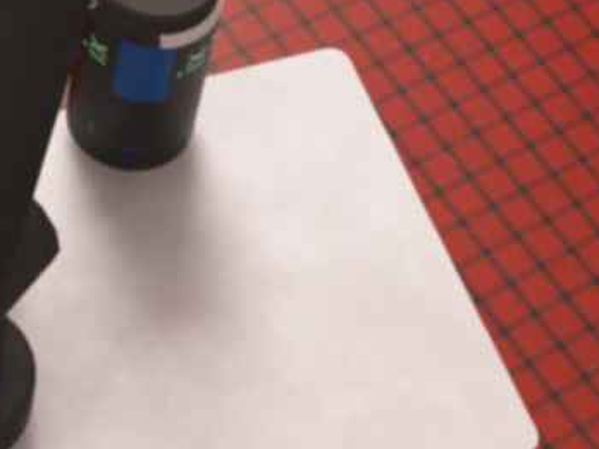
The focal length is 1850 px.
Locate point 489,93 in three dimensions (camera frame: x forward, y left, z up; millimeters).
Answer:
(1095, -111, 77)

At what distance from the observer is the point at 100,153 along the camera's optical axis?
1004 mm

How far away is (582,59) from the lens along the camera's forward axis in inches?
44.16

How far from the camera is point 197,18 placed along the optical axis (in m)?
0.92

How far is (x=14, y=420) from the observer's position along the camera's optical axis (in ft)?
2.93

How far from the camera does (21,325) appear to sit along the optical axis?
957 mm

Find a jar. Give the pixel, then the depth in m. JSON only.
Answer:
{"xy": [145, 45], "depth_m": 0.919}

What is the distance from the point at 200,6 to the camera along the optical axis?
91.4cm

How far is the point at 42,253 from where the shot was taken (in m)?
0.81

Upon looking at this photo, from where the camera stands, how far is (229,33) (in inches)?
42.65
